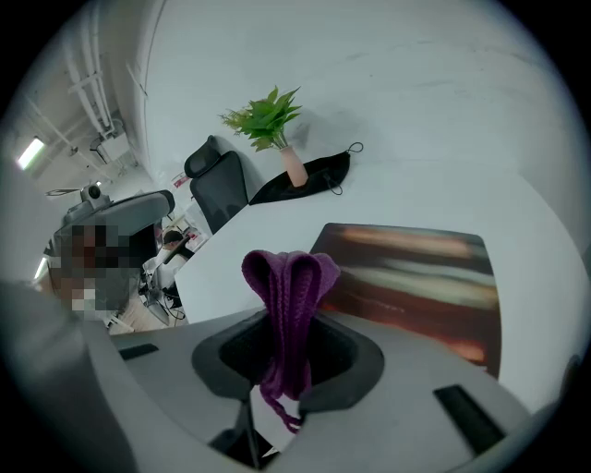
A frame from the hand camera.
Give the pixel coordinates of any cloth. (289, 296)
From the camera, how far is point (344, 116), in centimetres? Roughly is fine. 33 cm
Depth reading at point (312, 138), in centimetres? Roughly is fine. 43 cm
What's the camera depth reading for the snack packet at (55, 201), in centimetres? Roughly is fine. The camera can't see the snack packet from here.
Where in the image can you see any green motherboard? I can't spot any green motherboard.
